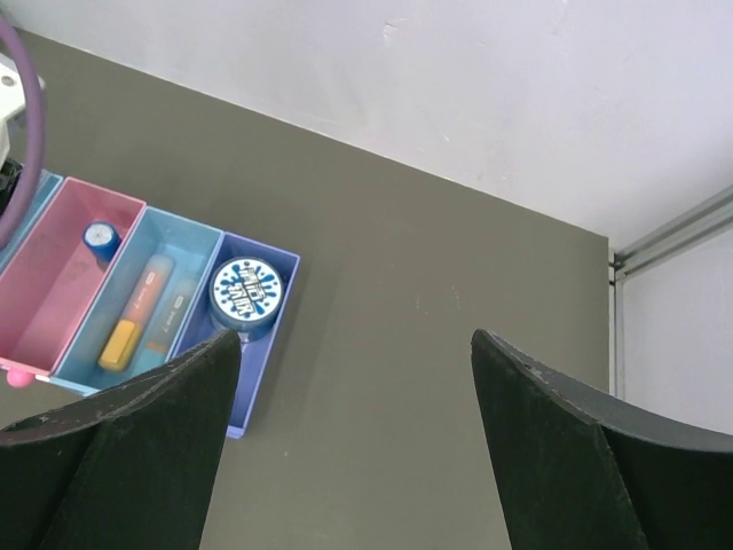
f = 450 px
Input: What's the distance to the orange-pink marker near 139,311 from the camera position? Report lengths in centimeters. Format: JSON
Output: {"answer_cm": 42.7}
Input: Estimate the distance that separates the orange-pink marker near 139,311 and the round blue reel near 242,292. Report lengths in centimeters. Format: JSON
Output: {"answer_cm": 11.3}
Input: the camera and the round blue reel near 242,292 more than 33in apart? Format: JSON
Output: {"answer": false}
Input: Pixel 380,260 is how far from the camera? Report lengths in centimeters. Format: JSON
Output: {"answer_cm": 52.2}
